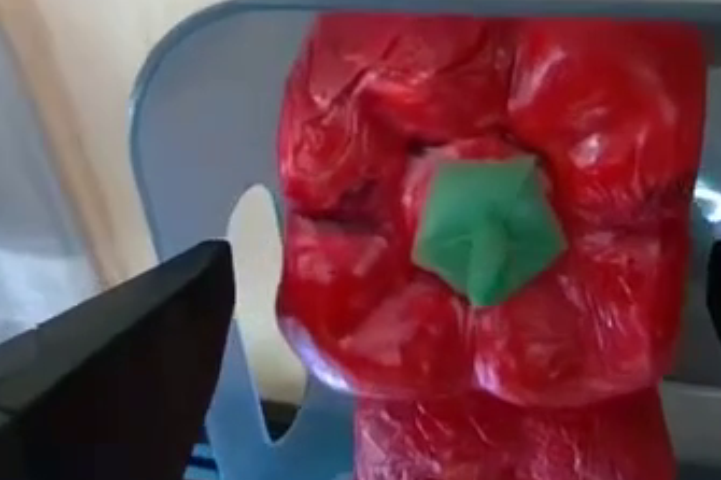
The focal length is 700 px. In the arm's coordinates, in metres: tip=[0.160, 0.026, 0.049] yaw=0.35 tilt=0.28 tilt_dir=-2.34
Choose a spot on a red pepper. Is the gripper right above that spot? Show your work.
Red pepper: at (481, 233)
Where the gripper would land: (475, 270)
Error right in the picture ≈ 0.003 m
Error up in the picture ≈ 0.016 m
Picture right, in the arm's axes = (cos(yaw), sin(yaw)) = (cos(0.35), sin(0.35)) = (0.939, 0.343)
Picture up, in the arm's axes = (-sin(yaw), cos(yaw)) = (-0.343, 0.939)
Move = error right × picture right + error up × picture up = 0.003 × (0.939, 0.343) + 0.016 × (-0.343, 0.939) = (-0.003, 0.016) m
Target = tip + move = (0.160, 0.026) + (-0.003, 0.016) = (0.157, 0.042) m
Length of the move = √((-0.003)² + 0.016²) = 0.016 m
Lined up (within 0.02 m)? 0.016 < 0.02, so yes
